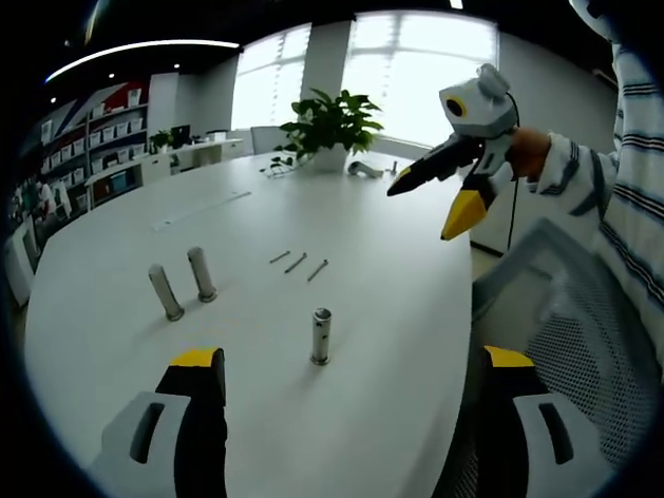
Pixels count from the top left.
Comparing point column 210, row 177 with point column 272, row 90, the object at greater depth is point column 272, row 90.
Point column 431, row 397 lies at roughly 15.5 cm from the camera.
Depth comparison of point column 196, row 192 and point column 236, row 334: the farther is point column 196, row 192.
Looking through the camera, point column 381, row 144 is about 227.9 cm away.
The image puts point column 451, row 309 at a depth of 25.6 cm.
